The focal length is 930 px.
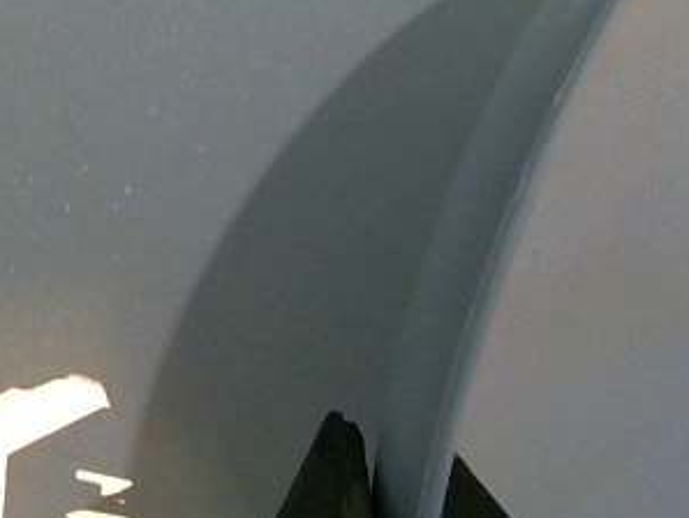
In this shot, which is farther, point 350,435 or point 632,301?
point 632,301

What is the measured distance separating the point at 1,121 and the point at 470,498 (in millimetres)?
75

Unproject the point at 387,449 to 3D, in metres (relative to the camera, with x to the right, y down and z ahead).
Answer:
(0.004, 0.018, 0.086)

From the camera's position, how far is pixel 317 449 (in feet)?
0.29

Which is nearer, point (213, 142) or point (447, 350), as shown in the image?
point (447, 350)

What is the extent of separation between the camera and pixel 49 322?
123 mm

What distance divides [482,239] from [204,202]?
0.06 meters

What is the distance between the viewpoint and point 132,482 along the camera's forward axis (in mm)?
132

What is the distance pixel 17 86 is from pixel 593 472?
0.309 feet

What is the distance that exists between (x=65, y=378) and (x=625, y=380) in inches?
3.06

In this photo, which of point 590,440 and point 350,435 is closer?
point 350,435

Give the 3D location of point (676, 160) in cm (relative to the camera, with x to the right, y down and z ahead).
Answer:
(4.5, -1.3, 12.8)

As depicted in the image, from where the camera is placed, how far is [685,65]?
125 millimetres

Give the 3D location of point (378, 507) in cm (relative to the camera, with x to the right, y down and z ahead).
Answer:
(0.3, 2.2, 8.3)

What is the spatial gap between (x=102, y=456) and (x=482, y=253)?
0.07m

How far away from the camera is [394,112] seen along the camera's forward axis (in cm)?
14.4

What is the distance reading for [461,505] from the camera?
0.270ft

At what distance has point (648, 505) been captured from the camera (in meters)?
0.14

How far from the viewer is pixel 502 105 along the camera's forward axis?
0.268 feet

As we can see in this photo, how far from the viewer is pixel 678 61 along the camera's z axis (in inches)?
4.87
